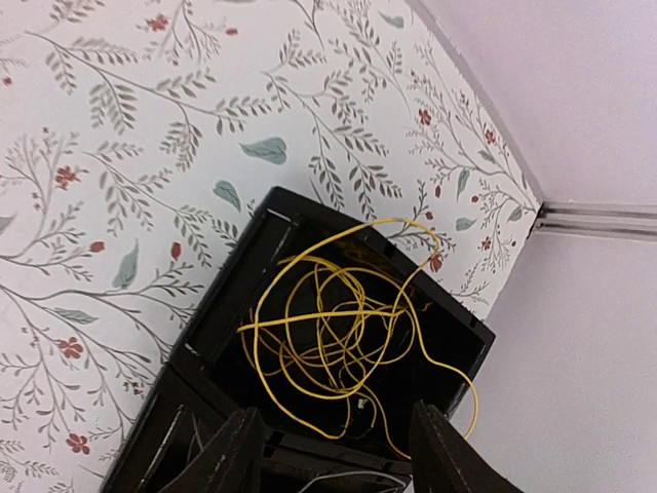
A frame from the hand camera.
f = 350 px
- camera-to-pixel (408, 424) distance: 22 centimeters
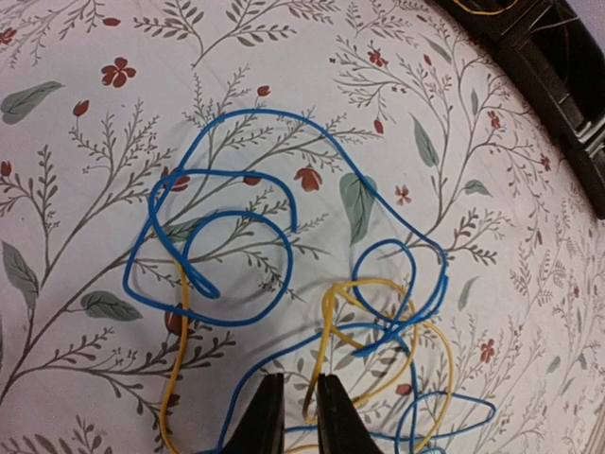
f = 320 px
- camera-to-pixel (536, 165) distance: 21 centimeters
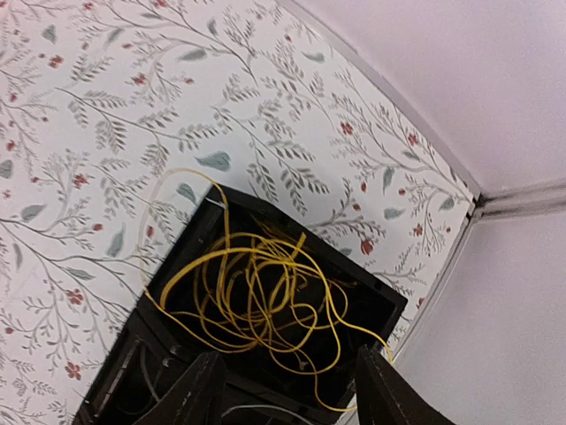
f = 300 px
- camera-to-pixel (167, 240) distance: 25 centimeters
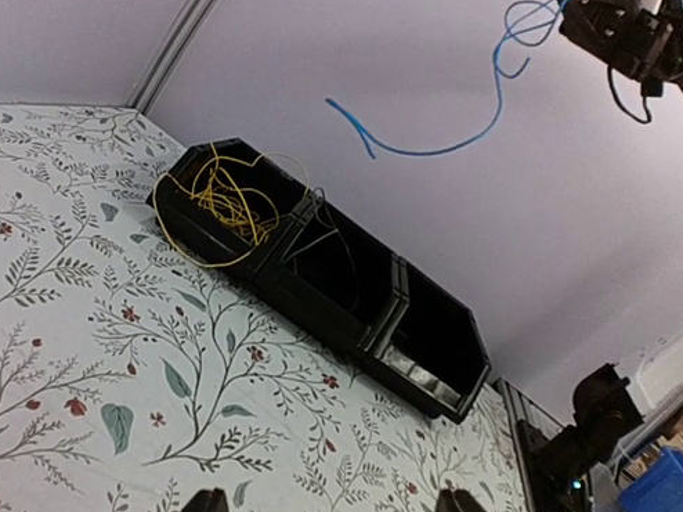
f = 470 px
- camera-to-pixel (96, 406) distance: 22 centimeters
